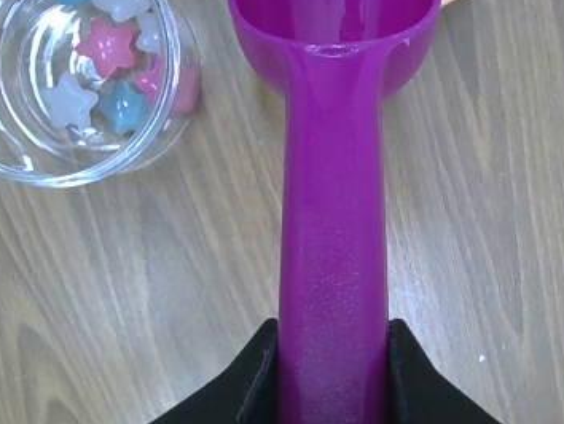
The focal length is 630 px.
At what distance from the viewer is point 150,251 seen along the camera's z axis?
273 millimetres

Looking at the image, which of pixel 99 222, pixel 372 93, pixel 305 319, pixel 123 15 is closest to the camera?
pixel 305 319

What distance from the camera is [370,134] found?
143mm

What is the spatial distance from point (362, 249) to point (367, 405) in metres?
0.032

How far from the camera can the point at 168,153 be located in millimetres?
267

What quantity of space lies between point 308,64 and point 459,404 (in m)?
0.090

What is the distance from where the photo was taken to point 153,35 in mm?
253

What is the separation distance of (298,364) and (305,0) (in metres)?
0.115

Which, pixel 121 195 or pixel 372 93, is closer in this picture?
pixel 372 93

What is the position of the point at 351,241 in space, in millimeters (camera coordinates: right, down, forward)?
(14, 6, 129)

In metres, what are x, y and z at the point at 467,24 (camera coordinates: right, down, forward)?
(0.077, -0.077, 0.255)

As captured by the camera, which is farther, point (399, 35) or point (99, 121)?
point (99, 121)

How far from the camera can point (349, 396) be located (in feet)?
0.374

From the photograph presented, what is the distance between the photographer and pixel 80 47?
10.01 inches

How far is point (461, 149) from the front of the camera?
26.1 cm

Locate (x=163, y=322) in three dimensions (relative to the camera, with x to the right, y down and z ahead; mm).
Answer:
(-51, 48, 277)

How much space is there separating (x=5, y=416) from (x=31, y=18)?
0.553 feet

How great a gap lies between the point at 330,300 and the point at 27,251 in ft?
0.625

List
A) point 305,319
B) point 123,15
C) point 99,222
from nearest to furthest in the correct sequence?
1. point 305,319
2. point 123,15
3. point 99,222

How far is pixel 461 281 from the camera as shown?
0.882ft

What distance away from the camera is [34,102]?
0.263 metres

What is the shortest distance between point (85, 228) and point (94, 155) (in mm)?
32
